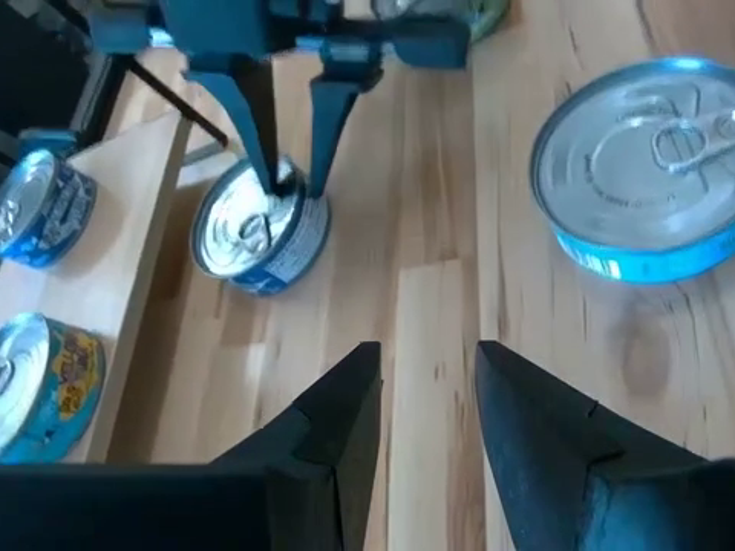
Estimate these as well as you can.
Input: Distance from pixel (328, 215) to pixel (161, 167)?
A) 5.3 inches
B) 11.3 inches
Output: A
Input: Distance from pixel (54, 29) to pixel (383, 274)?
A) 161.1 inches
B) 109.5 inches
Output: A
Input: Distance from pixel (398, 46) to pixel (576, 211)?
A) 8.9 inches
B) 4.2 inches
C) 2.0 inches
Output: B
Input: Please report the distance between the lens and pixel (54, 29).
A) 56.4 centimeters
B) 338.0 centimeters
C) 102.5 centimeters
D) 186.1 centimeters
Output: B
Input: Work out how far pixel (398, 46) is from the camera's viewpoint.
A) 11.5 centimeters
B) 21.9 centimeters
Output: B
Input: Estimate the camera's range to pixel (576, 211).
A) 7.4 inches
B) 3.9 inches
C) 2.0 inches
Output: A
